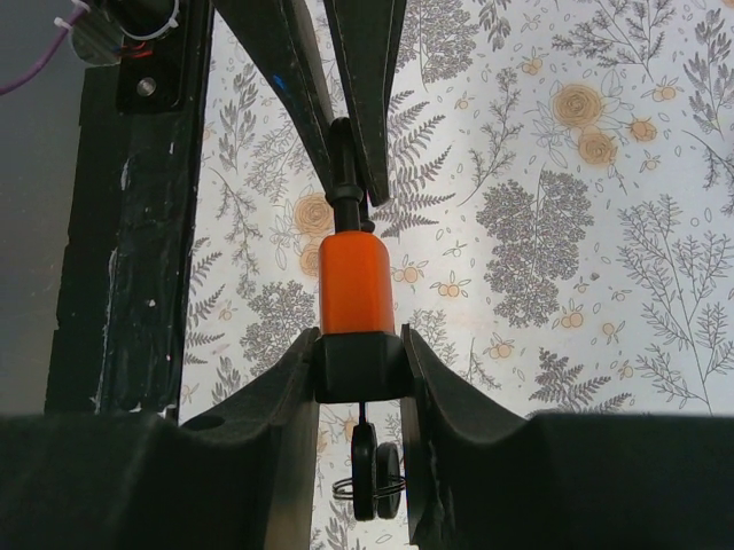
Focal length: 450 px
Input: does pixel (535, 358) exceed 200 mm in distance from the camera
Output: Yes.
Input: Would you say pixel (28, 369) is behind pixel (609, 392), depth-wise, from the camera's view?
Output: Yes.
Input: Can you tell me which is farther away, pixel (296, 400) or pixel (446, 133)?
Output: pixel (446, 133)
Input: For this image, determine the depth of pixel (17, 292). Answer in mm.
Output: 428
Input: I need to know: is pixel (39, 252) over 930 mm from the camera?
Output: No.
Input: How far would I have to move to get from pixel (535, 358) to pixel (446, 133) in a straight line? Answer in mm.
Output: 200
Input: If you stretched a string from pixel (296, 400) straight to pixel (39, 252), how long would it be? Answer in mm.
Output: 460
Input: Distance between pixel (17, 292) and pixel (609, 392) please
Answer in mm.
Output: 530
